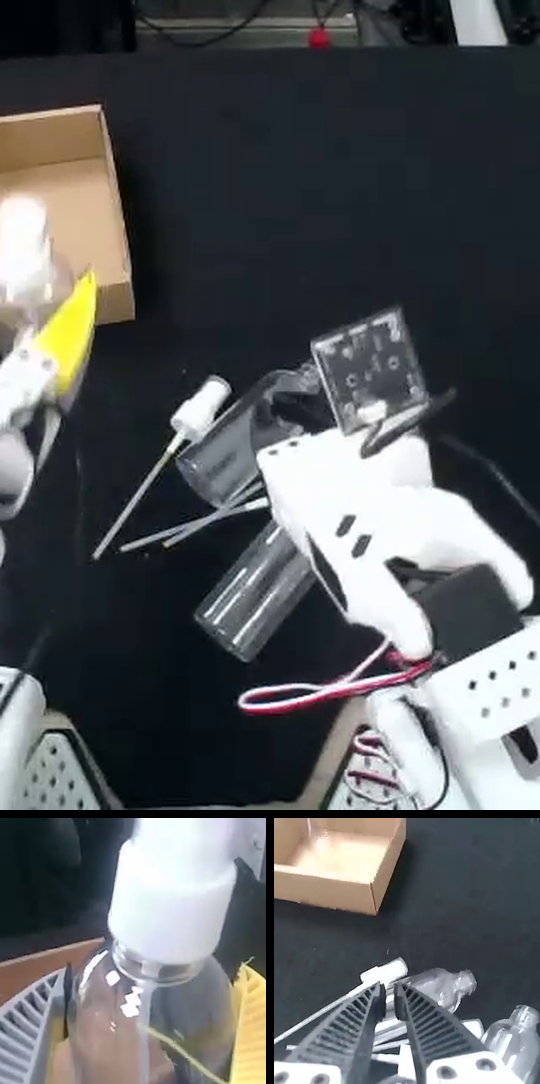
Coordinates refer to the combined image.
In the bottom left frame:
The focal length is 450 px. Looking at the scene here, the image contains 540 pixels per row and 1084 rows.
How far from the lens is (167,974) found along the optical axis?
10.5cm

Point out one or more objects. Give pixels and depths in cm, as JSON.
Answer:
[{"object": "held bottle", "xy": [156, 1024], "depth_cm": 10.7}]

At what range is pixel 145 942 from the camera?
0.325ft

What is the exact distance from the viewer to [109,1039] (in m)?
0.112

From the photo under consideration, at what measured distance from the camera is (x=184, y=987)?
0.106m

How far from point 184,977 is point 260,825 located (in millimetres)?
1565

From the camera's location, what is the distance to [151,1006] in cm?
10.7

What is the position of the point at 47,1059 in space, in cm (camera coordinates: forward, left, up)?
(10.6, 1.9, -2.5)

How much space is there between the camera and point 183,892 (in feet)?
0.299

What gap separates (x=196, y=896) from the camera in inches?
3.60

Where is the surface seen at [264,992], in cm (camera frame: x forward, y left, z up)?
(11.5, -3.3, -1.0)

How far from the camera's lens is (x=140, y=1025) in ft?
0.354

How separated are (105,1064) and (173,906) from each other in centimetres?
4.6

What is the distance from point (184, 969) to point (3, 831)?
2.068 feet
